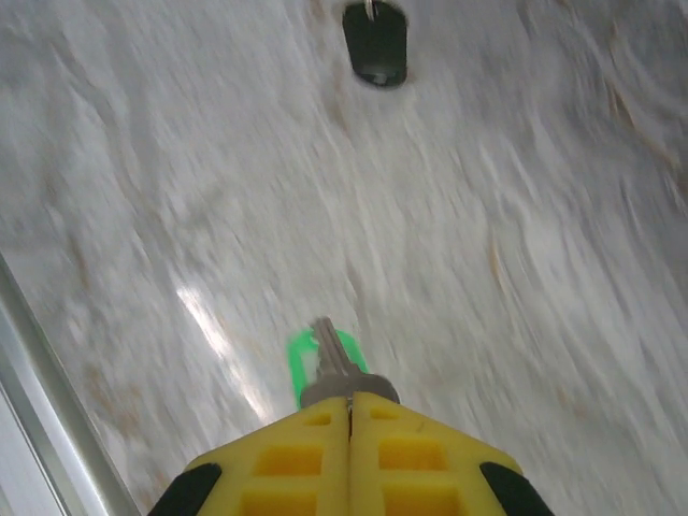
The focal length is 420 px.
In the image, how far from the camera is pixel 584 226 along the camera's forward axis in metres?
0.17

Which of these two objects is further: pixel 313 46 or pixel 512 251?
pixel 313 46

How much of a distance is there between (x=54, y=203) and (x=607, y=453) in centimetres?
26.0

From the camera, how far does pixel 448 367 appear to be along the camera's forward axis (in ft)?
0.54

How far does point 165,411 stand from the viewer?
17.8 cm

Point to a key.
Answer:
(328,349)

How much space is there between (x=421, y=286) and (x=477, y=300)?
0.02 meters

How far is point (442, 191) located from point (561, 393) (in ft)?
0.30

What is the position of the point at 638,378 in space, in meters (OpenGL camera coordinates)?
(0.109, -0.045, -0.155)

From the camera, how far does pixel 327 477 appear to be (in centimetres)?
6.0

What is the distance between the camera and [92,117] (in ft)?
0.67

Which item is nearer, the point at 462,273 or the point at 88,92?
the point at 462,273

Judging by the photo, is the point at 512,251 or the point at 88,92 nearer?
the point at 512,251

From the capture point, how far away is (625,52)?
172 mm

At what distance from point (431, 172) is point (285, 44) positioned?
0.09m

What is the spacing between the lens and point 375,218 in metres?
0.18

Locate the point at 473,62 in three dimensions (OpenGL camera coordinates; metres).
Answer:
(0.055, 0.084, -0.180)

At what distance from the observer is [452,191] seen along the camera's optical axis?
0.571 ft
